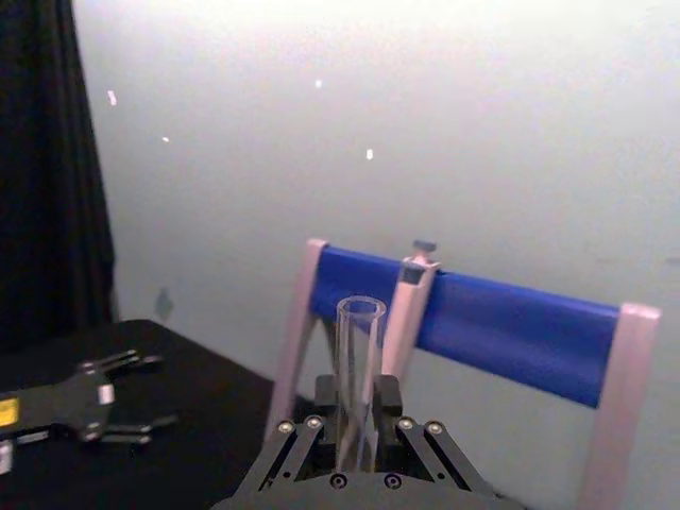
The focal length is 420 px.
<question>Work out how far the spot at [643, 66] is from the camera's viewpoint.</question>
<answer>330 millimeters</answer>
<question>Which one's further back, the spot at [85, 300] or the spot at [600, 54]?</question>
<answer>the spot at [85, 300]</answer>
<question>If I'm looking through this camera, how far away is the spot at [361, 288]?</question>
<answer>397 millimeters</answer>
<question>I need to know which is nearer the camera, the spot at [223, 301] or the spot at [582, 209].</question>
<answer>the spot at [582, 209]</answer>
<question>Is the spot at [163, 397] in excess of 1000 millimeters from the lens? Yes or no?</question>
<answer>no</answer>
